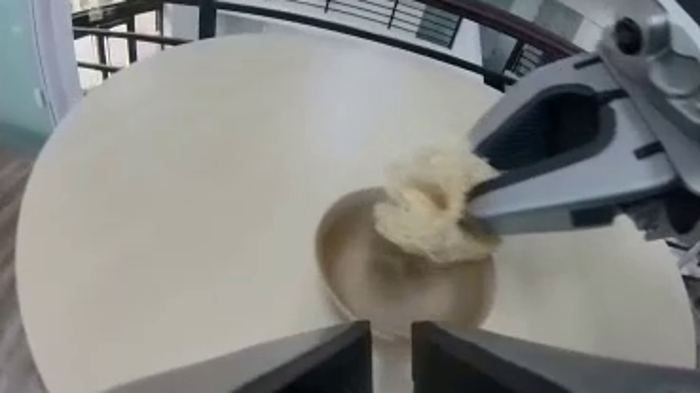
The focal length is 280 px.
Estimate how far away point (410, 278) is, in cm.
18.4
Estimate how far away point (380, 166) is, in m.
0.323
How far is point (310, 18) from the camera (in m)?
0.953
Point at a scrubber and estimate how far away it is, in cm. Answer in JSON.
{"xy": [433, 209], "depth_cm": 13.3}
